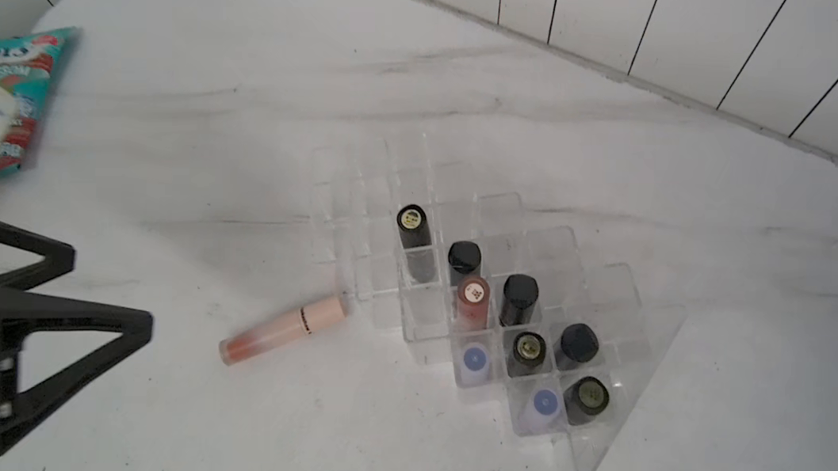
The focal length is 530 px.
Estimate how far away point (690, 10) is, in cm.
40.2
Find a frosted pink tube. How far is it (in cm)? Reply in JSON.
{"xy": [317, 316], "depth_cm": 38.5}
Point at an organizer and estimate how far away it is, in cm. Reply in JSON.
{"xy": [640, 329], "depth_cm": 36.6}
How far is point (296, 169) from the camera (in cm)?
45.7
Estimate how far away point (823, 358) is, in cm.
34.6
